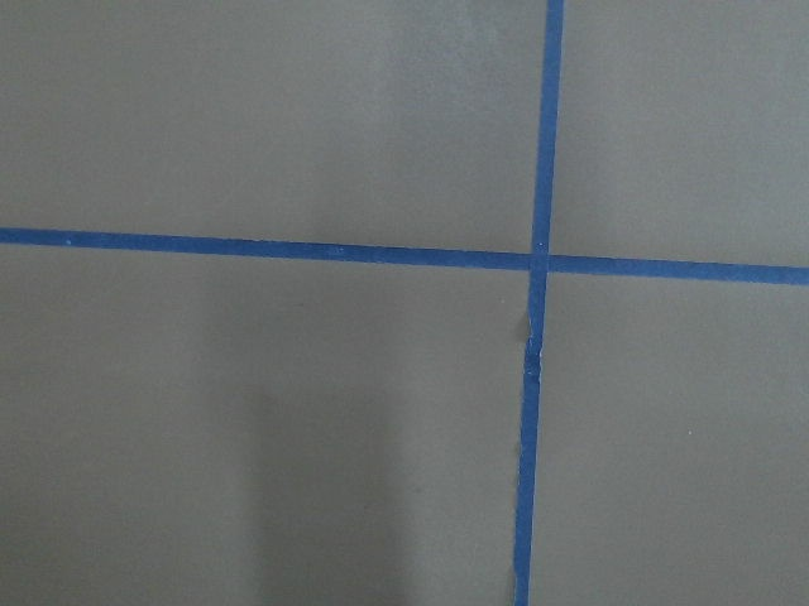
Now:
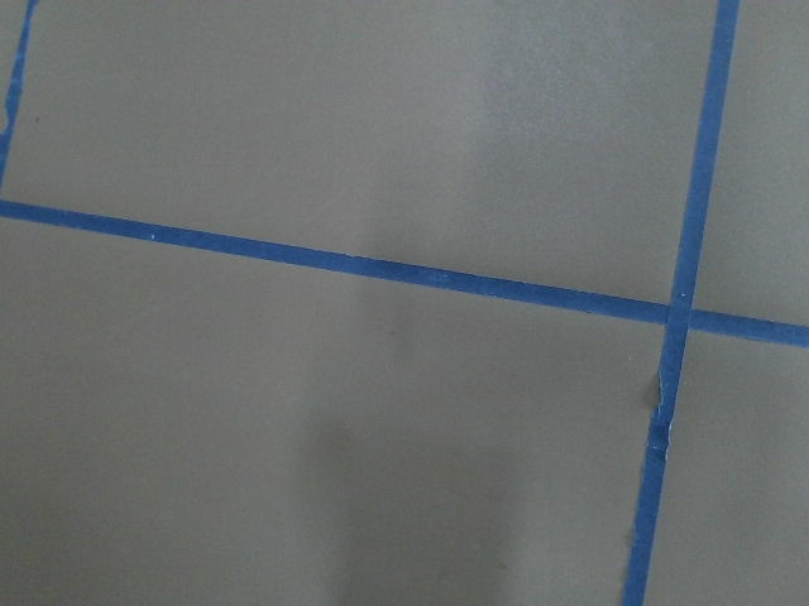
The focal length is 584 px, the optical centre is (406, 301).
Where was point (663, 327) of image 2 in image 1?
[527, 273]
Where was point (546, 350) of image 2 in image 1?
[434, 303]
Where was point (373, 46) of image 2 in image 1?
[253, 47]
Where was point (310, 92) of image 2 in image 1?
[200, 95]
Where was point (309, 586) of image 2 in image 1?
[255, 532]
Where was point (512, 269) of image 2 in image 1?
[398, 237]
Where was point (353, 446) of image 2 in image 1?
[279, 407]
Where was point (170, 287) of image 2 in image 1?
[92, 286]
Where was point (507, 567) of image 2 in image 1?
[421, 489]
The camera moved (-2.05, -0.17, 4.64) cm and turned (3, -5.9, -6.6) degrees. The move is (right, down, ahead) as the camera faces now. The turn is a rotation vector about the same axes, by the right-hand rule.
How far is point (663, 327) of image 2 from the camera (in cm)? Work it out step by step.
Same point in image 1: (527, 273)
Lens distortion: small
Without the rotation = (527, 273) rotated by (-3, 5.9, 6.6) degrees = (592, 321)
Parallax in x = 592 − 663 = -71 px
Pixels from centre = 592 − 406 = 186 px
Depth = (focal length × move right − pixels from centre × move ahead) / parallax = (584 × (-2.05) − 186 × 4.64) / (-71) = (-1197.2 − 863.04) / (-71) = -2060.24 / (-71) = 29.0 cm
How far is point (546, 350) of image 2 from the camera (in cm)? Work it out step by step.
Same point in image 1: (434, 303)
Lens distortion: small
Without the rotation = (434, 303) rotated by (-3, 5.9, 6.6) degrees = (493, 340)
Parallax in x = 493 − 546 = -53 px
Pixels from centre = 493 − 406 = 87 px
Depth = (focal length × move right − pixels from centre × move ahead) / parallax = (584 × (-2.05) − 87 × 4.64) / (-53) = (-1197.2 − 403.68) / (-53) = -1600.88 / (-53) = 30.2 cm
